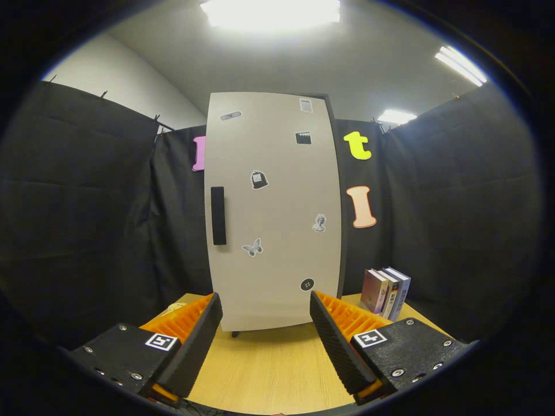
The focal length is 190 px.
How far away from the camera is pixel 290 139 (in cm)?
41.5

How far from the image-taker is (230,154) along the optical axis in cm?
38.1

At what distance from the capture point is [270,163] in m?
0.400

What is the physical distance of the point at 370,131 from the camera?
3.969 ft

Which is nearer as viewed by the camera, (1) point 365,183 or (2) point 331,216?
(2) point 331,216

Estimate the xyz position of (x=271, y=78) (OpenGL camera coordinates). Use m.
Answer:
(-0.043, 1.759, -1.736)

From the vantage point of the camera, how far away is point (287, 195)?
40.4 centimetres

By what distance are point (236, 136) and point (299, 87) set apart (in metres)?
2.162

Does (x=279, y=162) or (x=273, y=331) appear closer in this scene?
(x=279, y=162)

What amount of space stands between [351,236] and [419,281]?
0.559 meters

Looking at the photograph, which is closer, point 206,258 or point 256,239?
point 256,239

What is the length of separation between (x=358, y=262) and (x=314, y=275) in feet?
2.633

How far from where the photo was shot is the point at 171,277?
97.7 cm

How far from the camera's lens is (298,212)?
0.408 m

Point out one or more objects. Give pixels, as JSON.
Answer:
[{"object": "counter", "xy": [267, 364]}]

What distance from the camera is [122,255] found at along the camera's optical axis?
761 millimetres

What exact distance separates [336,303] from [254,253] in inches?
11.06

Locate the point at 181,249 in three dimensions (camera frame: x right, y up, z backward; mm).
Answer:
(-592, -293, -1035)
